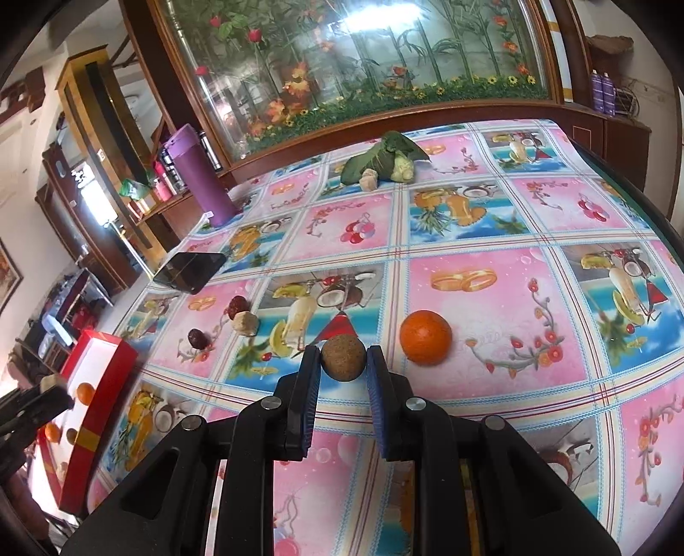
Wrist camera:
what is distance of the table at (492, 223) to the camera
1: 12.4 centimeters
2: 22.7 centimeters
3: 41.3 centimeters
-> 2
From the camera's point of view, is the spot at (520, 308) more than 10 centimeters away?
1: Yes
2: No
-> 1
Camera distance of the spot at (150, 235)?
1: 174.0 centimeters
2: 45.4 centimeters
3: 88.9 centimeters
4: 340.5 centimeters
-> 1
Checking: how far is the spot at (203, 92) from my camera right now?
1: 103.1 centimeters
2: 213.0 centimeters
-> 1
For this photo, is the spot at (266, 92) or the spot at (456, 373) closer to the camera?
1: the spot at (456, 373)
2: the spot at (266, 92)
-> 1
